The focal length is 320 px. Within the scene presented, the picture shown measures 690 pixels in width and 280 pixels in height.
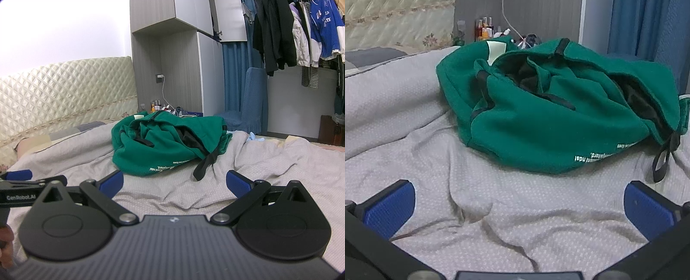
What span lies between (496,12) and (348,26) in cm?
88.0

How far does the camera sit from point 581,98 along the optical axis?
52.4 cm

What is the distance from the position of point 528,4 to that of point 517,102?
3.779ft

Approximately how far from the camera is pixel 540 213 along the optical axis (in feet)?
1.229

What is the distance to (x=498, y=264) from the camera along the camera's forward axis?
327 mm

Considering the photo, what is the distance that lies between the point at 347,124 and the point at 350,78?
11.6 centimetres

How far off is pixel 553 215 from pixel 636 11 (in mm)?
2025

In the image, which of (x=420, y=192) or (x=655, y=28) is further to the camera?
(x=655, y=28)

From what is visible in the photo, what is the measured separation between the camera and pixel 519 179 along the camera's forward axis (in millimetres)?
476

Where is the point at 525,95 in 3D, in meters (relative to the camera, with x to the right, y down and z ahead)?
(0.012, -0.069, 0.495)

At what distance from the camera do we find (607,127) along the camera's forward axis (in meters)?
0.487

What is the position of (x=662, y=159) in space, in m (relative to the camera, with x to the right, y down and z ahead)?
(0.252, 0.039, 0.524)

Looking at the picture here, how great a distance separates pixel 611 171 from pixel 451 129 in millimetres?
302

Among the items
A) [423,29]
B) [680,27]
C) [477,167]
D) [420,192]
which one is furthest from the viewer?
[680,27]

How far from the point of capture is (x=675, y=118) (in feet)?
1.825

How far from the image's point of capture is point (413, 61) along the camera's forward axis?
0.673 metres

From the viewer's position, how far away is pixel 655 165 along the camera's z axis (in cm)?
50.1

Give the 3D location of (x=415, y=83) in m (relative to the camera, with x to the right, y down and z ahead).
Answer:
(-0.201, -0.108, 0.605)

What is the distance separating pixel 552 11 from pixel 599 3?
0.345 m

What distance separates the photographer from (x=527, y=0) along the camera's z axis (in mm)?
1467

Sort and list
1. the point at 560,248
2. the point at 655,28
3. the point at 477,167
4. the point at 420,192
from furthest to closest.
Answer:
the point at 655,28
the point at 477,167
the point at 420,192
the point at 560,248

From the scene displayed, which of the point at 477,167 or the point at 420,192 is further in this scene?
the point at 477,167

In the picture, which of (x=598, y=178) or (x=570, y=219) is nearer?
(x=570, y=219)
